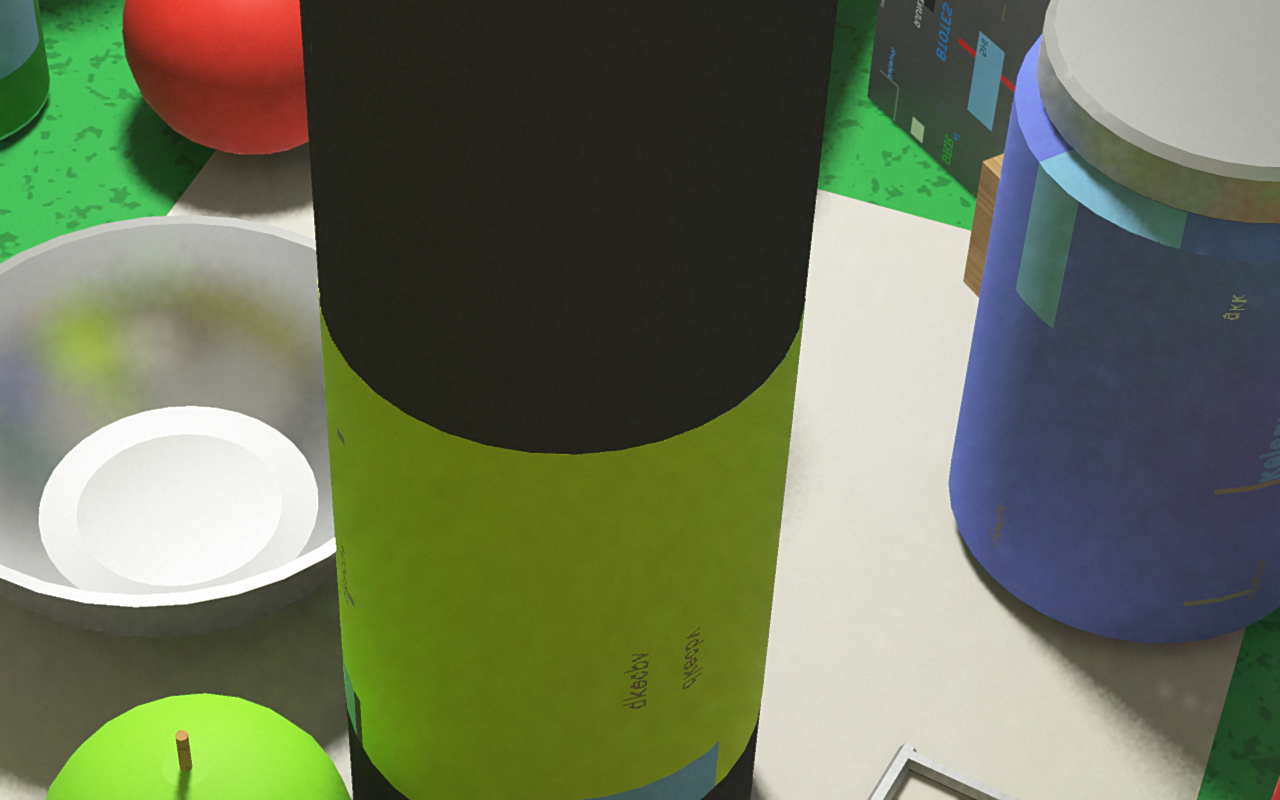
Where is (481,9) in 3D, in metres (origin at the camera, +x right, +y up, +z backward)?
(-0.024, 0.058, -0.407)

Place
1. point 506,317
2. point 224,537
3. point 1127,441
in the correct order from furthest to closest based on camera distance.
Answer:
1. point 224,537
2. point 1127,441
3. point 506,317

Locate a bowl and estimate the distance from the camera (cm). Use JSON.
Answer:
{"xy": [163, 426], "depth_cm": 67.3}

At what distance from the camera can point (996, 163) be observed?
695 millimetres

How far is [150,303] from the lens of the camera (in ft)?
2.216

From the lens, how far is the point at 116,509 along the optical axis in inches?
25.73

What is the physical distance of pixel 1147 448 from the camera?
589 millimetres

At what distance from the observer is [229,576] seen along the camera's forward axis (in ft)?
2.100

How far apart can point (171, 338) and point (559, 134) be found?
28.4 centimetres

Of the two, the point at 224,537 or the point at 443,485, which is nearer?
the point at 443,485

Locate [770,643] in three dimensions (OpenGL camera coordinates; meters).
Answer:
(0.030, -0.057, -0.637)

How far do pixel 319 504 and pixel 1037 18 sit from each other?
8.56 inches

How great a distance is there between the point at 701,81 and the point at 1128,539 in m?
0.234

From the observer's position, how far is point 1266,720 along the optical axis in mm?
627

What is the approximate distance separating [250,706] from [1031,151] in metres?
0.196

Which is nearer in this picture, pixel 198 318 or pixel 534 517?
pixel 534 517

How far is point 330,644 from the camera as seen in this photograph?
2.075ft

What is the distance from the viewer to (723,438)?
1.569ft
